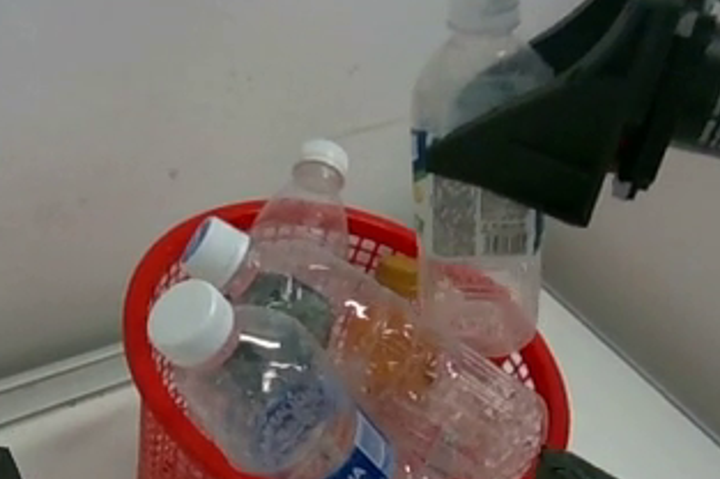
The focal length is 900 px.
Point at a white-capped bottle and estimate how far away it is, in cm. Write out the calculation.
Position in the image: (263, 392)
Opposite edges: (240, 468), (339, 379)
Span in the image = √((339 - 240)² + (468 - 379)²) = 133 px
Actual span ≈ 6.0 cm
Depth = focal length × actual span / span in the image = 900 × 6.0 / 133 = 40.6 cm
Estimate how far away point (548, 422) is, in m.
0.499
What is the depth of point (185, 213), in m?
0.744
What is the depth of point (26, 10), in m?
0.535
